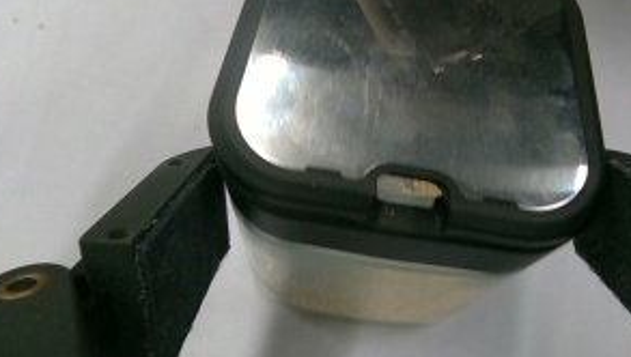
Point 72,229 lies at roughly 16.4 cm from the camera.
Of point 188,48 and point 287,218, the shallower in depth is point 287,218.
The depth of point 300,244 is 8.4 cm.
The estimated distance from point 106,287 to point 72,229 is 10.5 cm.
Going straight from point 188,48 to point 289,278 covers 13.1 cm.
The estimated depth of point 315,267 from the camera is 9.2 cm.
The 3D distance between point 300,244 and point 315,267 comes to 1.0 cm.
